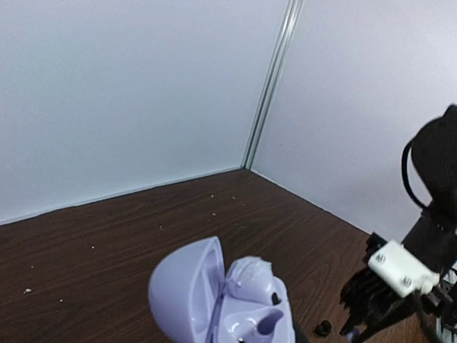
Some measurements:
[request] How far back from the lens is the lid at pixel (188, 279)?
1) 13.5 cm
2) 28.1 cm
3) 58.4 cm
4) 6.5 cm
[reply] 4
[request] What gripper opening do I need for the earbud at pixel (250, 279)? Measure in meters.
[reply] 0.014 m
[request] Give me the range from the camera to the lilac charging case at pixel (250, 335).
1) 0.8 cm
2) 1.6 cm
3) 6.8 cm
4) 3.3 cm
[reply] 3
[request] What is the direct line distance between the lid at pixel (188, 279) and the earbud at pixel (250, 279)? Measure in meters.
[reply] 0.020 m
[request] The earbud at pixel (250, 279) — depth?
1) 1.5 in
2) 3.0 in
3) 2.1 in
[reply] 2
